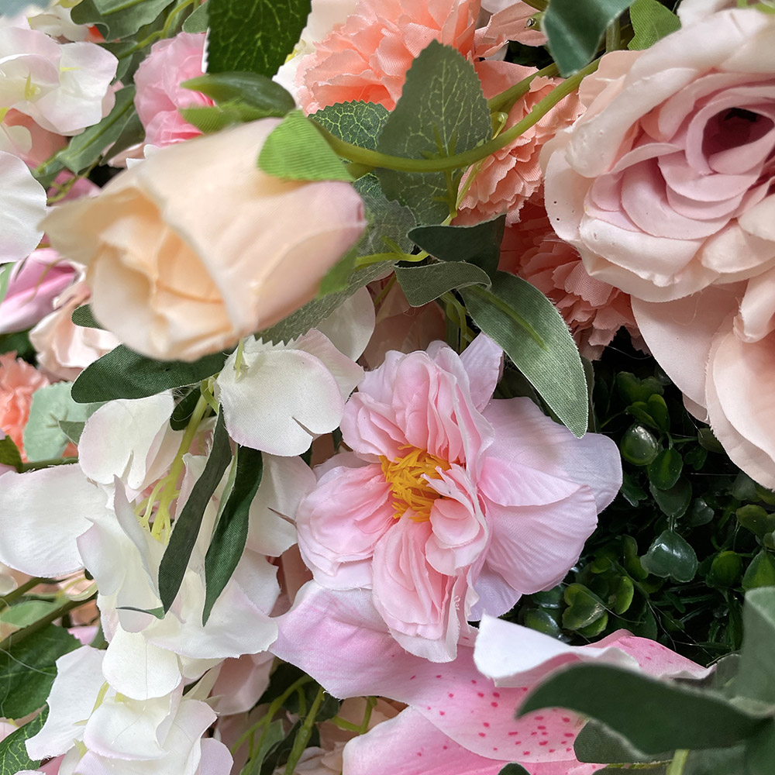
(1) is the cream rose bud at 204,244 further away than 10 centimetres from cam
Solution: yes
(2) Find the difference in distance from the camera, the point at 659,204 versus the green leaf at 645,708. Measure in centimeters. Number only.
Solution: 4.2
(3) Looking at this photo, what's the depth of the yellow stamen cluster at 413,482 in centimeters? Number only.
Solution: 31.5
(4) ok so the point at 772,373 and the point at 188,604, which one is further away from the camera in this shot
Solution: point at 188,604
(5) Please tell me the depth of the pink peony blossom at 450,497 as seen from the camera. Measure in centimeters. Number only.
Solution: 31.3
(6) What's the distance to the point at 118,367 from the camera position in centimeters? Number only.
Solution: 30.2
